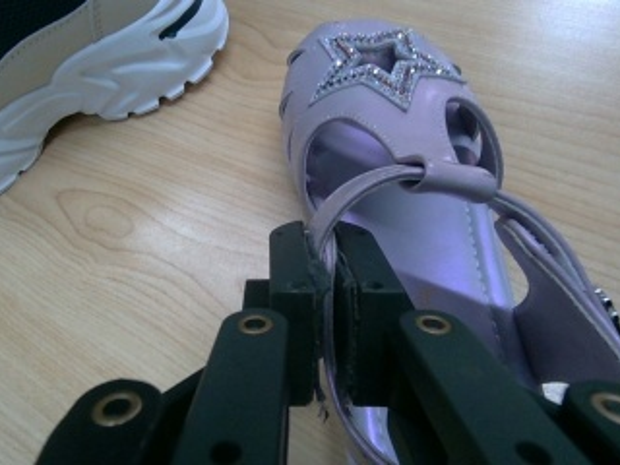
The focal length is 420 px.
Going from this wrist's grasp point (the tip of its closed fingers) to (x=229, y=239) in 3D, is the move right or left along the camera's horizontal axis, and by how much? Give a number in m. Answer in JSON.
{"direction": "left", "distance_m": 0.033}

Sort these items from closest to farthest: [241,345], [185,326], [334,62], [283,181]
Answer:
[241,345] → [334,62] → [185,326] → [283,181]

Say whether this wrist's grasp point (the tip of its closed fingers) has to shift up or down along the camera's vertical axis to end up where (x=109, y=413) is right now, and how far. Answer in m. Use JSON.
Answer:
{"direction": "down", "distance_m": 0.018}

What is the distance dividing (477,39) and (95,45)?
0.568 feet

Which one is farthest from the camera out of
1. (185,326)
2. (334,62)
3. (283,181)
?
(283,181)

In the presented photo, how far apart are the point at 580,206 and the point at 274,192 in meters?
0.11

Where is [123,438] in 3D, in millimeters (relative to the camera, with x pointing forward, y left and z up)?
(48, 22, -25)

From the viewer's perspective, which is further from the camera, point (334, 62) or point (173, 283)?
point (173, 283)

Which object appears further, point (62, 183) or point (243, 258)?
point (62, 183)

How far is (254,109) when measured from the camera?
0.641ft

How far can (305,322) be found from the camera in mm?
76

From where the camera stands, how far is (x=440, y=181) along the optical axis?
0.09 m

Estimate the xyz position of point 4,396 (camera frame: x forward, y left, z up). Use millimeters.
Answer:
(141, 108, -58)

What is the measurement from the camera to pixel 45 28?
6.03 inches

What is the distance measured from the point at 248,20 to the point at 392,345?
211mm

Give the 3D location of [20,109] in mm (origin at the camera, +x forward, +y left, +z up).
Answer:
(171, 124, 53)

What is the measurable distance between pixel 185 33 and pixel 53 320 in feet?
0.44

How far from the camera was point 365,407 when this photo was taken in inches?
3.12

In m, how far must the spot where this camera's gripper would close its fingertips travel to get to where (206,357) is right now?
0.06

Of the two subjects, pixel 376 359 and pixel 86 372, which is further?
pixel 86 372

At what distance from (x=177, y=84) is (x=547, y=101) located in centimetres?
16.4

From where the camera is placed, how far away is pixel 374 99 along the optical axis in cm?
10.1

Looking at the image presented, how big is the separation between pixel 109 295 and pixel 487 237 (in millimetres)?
133

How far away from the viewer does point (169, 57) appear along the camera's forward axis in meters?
0.19

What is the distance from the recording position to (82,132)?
19.8 cm

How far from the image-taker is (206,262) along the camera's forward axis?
0.524ft

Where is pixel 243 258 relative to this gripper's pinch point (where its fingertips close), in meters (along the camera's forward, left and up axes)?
(0.047, 0.027, -0.004)
